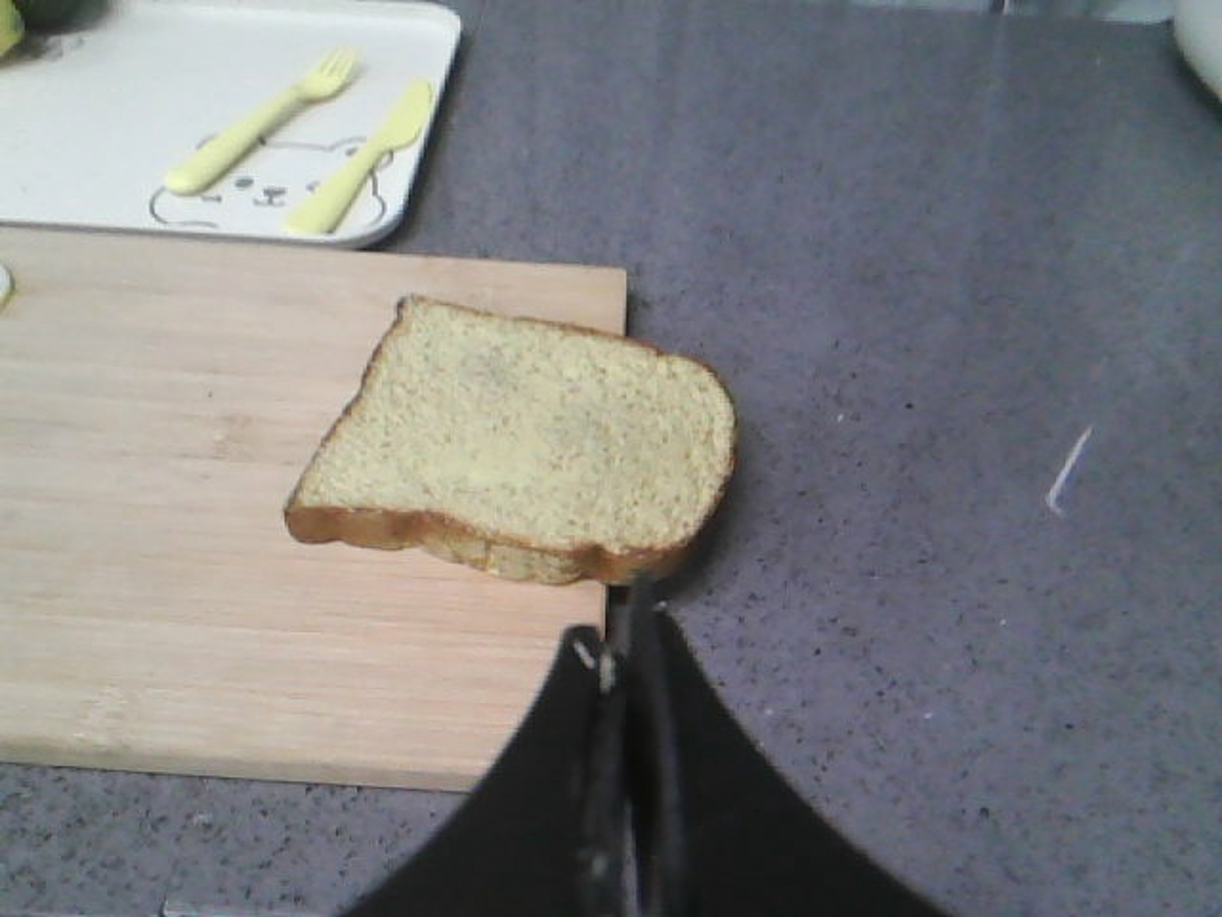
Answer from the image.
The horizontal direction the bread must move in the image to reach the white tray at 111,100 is left.
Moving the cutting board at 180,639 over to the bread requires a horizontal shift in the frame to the right.
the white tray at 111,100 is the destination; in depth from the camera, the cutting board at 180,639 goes farther
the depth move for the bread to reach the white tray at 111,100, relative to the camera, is farther
